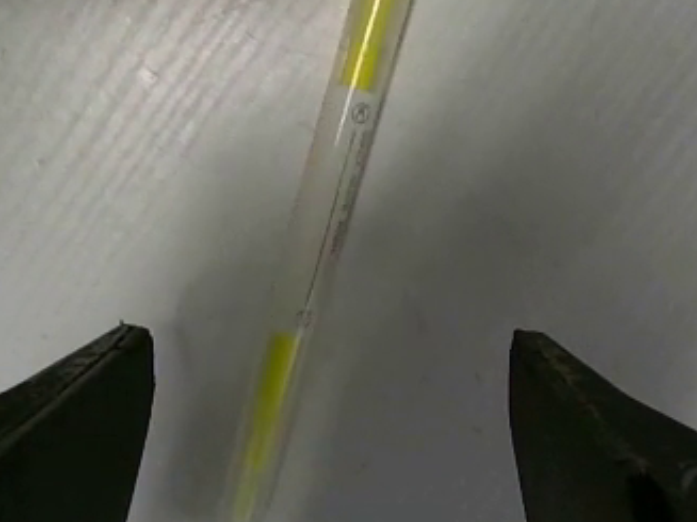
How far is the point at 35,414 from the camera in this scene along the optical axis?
101mm

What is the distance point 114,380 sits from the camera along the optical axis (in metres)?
0.128

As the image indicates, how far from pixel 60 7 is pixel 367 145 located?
63mm

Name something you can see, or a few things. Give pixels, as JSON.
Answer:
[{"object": "clear yellow pen", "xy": [339, 154]}]

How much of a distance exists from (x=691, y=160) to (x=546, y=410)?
70 mm

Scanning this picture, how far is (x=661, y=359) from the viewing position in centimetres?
17.0

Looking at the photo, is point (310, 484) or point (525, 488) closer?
point (525, 488)

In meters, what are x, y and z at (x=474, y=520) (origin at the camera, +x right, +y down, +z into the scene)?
(0.027, 0.056, 0.180)

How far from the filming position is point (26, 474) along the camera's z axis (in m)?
0.096

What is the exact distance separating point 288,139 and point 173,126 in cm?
2.2

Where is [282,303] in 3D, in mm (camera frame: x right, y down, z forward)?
(-13, 9, 169)

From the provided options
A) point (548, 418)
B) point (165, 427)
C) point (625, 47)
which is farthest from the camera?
point (165, 427)

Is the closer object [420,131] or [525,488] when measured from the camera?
[525,488]

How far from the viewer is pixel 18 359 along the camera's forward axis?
17.3cm

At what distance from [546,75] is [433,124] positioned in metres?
0.023

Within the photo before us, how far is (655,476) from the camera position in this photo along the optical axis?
8.1cm

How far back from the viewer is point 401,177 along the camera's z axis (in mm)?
162

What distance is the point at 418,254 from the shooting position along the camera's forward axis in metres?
0.166
